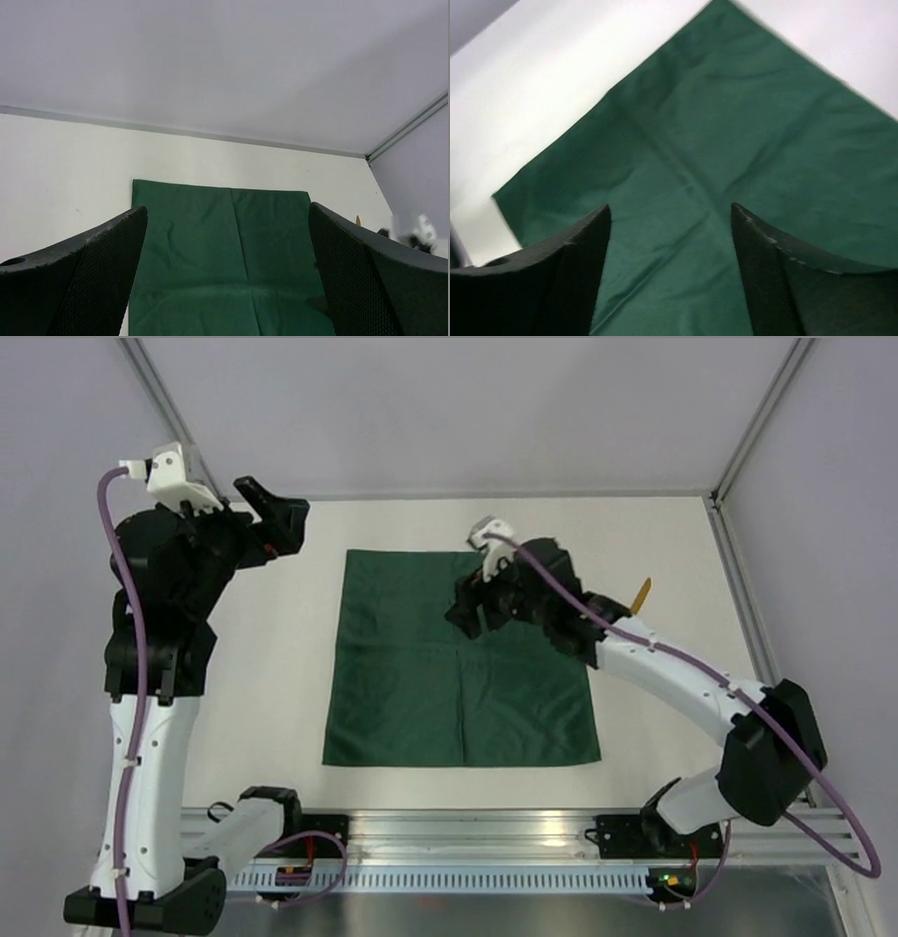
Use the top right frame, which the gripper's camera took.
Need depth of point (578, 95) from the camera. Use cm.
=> approx. 42.4 cm
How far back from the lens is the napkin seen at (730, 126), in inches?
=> approx. 14.5 in
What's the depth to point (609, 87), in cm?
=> approx. 41.8 cm
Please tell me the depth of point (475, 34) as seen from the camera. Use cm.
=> approx. 50.1 cm
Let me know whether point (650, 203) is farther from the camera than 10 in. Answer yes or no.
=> yes
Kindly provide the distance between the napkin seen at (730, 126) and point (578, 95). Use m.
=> approx. 0.237 m
